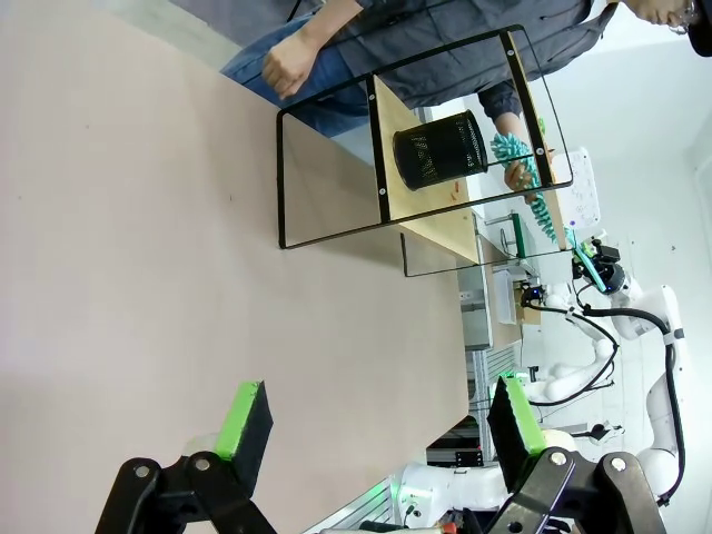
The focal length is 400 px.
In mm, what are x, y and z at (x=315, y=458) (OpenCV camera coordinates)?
(-55, 255, 510)

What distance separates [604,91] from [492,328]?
2.069m

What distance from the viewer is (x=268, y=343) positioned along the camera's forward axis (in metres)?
0.476

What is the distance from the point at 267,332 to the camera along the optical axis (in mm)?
479

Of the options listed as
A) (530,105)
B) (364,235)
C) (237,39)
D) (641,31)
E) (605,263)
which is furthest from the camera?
(641,31)

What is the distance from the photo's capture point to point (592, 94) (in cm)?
246.5

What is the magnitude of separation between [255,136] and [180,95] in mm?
127

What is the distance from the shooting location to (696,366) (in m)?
2.514

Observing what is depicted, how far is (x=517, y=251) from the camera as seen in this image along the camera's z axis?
6.726 feet

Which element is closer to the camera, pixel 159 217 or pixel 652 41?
pixel 159 217

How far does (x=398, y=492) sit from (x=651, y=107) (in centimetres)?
325.7

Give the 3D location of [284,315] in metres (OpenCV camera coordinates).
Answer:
(-0.092, 0.054, 0.509)

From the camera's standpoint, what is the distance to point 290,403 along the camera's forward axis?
492 millimetres

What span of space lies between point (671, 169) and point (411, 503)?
3756mm

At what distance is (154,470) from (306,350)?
1.487 ft

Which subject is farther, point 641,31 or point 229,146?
point 641,31

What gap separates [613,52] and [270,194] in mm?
2783

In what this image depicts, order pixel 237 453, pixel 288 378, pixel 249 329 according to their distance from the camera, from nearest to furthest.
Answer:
1. pixel 237 453
2. pixel 249 329
3. pixel 288 378

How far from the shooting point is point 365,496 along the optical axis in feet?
2.746

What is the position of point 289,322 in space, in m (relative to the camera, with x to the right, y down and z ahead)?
(-0.086, 0.064, 0.516)

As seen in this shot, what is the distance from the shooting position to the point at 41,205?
258 mm

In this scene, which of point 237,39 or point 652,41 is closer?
point 237,39

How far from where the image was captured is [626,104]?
2.447 metres
